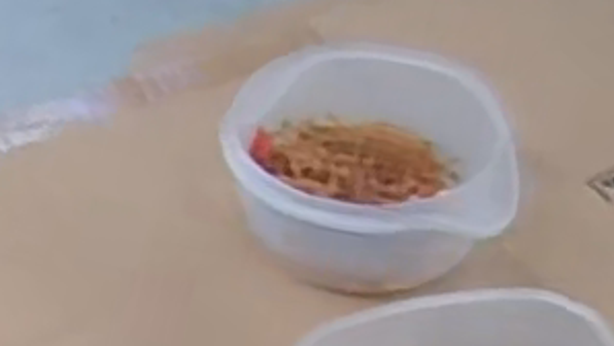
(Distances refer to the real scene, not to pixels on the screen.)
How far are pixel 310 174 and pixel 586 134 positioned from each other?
0.544ft

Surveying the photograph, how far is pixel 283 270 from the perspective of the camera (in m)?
0.611

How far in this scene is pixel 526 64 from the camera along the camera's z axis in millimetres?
744

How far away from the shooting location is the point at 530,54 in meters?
0.750

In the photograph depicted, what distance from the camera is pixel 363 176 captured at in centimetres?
65.6

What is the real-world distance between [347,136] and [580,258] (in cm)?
14.4

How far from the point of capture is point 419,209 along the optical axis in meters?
0.604

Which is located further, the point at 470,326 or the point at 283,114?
the point at 283,114

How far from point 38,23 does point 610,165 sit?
82.2 cm

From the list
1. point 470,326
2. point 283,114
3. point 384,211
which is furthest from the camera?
point 283,114

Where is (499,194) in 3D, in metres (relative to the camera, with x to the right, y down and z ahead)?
(0.097, 0.011, 0.607)

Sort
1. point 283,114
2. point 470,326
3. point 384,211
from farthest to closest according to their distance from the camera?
point 283,114
point 384,211
point 470,326

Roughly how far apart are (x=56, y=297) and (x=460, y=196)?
20.8cm

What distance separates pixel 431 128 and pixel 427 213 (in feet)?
0.302

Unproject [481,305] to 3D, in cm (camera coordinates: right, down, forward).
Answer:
(7.8, 6.0, 54.4)

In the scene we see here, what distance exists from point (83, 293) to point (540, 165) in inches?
10.25

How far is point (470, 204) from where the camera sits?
23.83 inches

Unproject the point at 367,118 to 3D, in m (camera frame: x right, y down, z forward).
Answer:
(0.034, -0.031, 0.688)

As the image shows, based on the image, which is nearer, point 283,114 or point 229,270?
point 229,270

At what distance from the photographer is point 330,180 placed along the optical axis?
648mm

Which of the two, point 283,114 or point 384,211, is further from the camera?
point 283,114

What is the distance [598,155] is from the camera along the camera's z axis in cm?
68.4

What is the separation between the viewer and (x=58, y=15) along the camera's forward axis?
134.6cm
